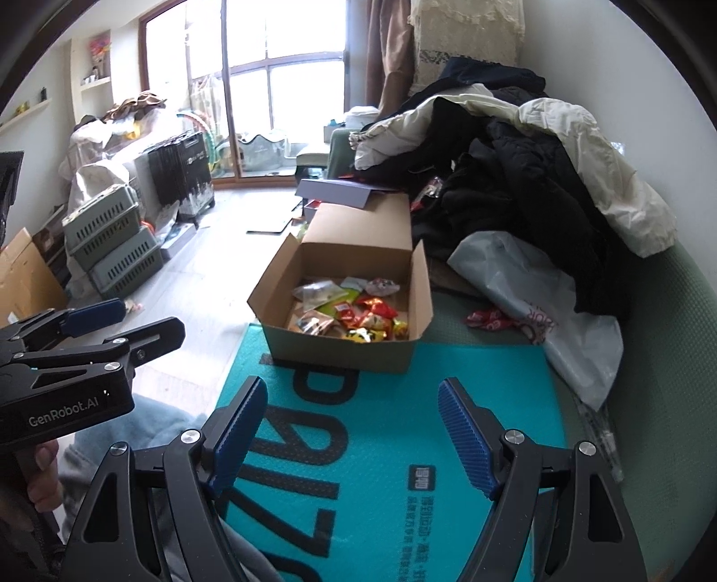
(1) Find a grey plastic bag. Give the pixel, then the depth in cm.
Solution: (538, 291), 46.4 centimetres
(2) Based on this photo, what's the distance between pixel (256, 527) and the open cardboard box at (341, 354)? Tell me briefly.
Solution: The distance of pixel (256, 527) from the open cardboard box at (341, 354) is about 28.6 centimetres.
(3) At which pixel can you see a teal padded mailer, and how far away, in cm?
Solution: (395, 425), 37.2 centimetres
